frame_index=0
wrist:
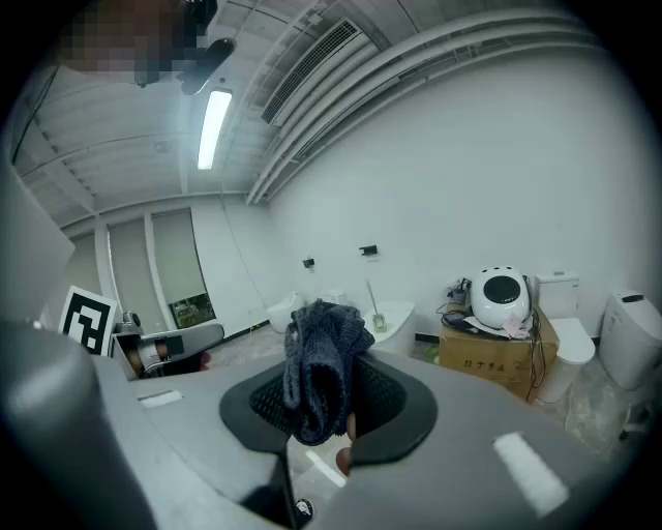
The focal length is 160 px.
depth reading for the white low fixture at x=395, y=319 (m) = 1.2
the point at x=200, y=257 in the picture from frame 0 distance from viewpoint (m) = 2.3
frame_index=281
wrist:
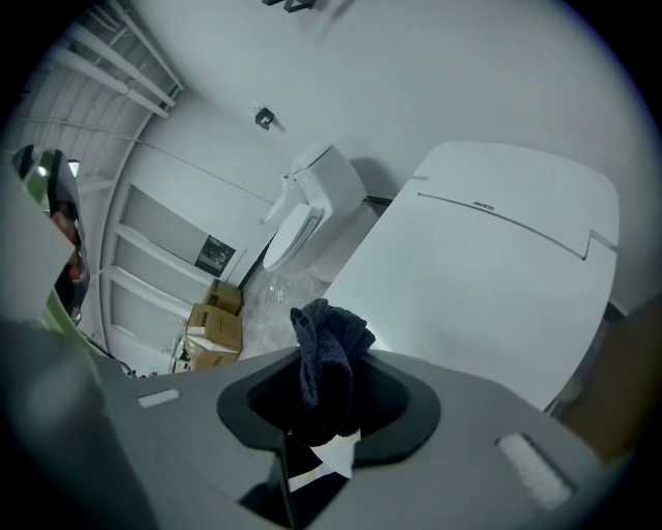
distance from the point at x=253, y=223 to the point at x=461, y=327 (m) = 2.7
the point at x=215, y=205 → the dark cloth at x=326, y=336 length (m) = 2.7
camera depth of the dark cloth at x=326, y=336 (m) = 0.1
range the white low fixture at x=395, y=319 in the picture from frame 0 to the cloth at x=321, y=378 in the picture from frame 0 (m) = 1.3
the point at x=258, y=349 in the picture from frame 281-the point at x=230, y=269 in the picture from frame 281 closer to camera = point at x=258, y=349 in the picture from frame 281
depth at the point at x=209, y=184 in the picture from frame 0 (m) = 2.2
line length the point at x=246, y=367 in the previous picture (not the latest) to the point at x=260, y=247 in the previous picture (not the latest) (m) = 3.4
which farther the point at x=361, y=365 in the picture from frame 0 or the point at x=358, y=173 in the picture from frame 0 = point at x=358, y=173 in the picture from frame 0
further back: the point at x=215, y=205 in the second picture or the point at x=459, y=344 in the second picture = point at x=215, y=205 in the second picture
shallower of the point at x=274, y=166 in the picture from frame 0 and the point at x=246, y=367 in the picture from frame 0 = point at x=246, y=367 in the picture from frame 0
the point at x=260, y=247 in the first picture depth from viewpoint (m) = 3.1
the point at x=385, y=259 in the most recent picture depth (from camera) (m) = 0.3
